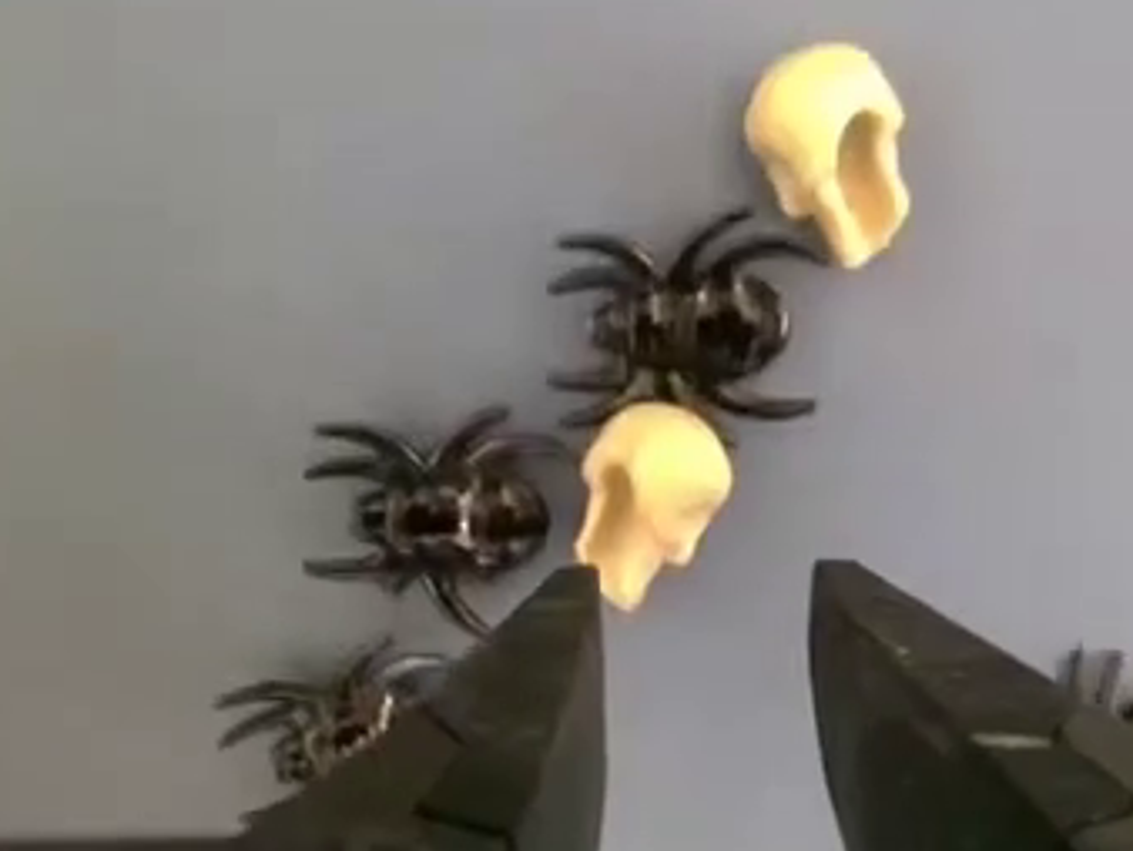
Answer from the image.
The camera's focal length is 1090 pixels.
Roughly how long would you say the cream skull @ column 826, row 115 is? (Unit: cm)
2.4 centimetres.
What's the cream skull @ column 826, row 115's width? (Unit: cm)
1.6 centimetres.
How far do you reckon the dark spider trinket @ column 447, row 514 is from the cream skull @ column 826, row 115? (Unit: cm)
6.1 centimetres.
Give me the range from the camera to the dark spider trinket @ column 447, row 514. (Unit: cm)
12.8 centimetres.
